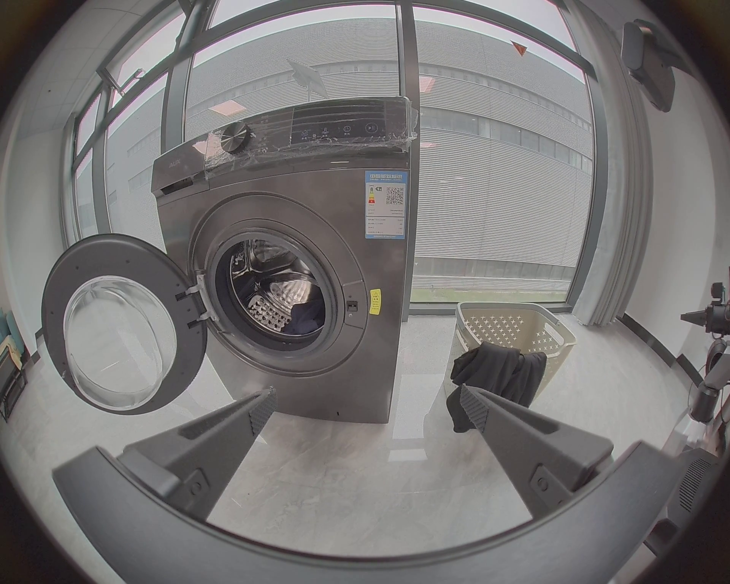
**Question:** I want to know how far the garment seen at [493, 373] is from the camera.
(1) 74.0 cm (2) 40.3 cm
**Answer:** (2)

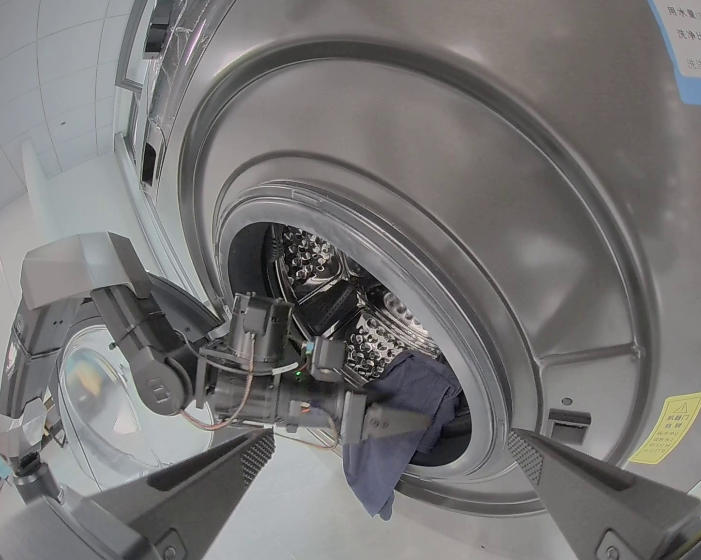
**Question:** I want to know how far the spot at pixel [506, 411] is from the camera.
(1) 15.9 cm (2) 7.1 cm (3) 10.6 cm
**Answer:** (3)

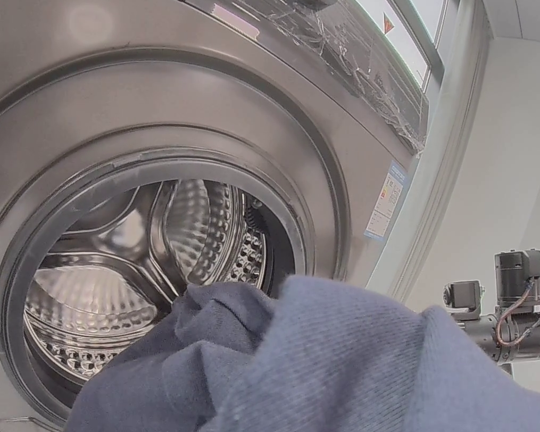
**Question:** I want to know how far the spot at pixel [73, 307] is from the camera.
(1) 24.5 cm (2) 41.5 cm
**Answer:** (2)

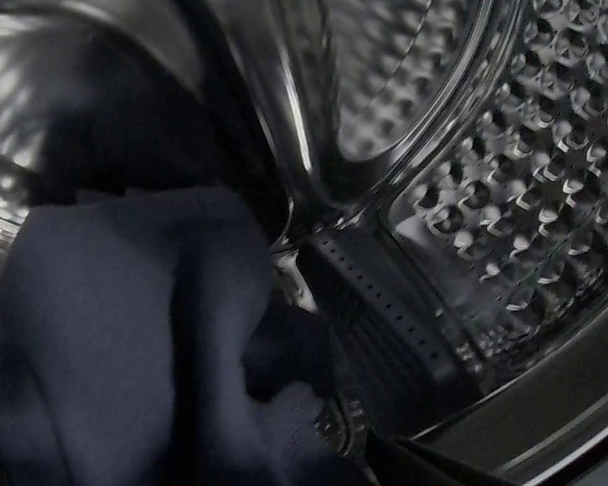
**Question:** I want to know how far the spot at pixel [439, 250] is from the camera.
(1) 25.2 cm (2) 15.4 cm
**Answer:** (1)

